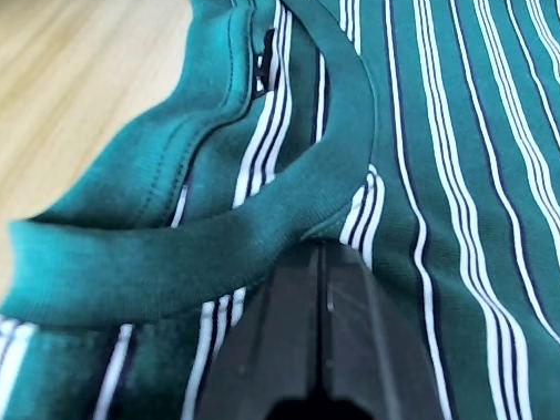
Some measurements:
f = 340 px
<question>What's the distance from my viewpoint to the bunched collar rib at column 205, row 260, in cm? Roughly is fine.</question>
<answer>approx. 9 cm</answer>
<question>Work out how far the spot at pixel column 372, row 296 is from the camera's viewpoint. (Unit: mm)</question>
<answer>approx. 67 mm</answer>
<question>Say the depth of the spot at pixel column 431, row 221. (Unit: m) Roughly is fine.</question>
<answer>approx. 0.11 m</answer>
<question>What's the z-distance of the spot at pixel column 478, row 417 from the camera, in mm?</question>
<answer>approx. 82 mm</answer>
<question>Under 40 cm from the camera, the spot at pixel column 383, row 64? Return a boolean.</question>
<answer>true</answer>
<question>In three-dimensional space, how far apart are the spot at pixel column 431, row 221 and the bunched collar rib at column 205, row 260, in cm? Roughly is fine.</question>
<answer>approx. 8 cm</answer>
